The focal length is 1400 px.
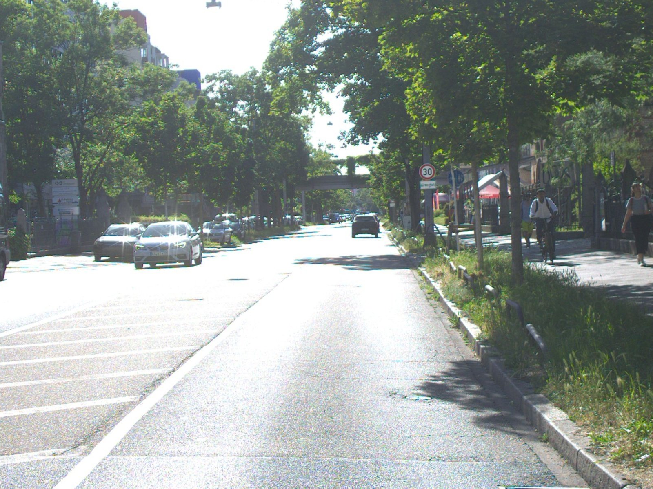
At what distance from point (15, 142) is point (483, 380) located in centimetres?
5732

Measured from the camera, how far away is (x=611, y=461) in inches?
327

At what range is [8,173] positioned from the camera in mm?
67519

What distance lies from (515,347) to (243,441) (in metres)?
4.69

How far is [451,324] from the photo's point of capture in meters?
19.0

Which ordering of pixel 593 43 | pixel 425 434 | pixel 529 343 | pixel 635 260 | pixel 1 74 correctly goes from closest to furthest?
1. pixel 425 434
2. pixel 529 343
3. pixel 593 43
4. pixel 635 260
5. pixel 1 74

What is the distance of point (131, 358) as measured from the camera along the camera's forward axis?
49.1 ft

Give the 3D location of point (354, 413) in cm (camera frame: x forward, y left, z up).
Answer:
(1104, -22, -133)

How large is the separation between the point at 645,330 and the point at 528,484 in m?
6.04

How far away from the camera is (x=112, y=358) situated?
49.1ft

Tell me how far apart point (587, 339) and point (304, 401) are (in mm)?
3282

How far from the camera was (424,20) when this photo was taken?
20339 millimetres

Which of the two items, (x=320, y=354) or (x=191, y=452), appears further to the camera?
(x=320, y=354)

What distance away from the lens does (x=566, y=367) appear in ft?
38.5

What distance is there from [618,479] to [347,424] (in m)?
2.96

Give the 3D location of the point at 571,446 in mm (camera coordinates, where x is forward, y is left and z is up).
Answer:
(9235, -1612, -1324)

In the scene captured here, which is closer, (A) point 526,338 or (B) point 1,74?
(A) point 526,338

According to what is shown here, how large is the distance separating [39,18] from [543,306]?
66507 millimetres

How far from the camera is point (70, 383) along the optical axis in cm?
1279

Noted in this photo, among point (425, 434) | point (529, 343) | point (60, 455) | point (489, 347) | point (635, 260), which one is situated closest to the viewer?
point (60, 455)

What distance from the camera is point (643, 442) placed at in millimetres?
8375

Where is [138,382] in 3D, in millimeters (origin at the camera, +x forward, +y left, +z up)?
(12851, 1725, -1261)

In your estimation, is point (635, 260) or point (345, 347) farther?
point (635, 260)
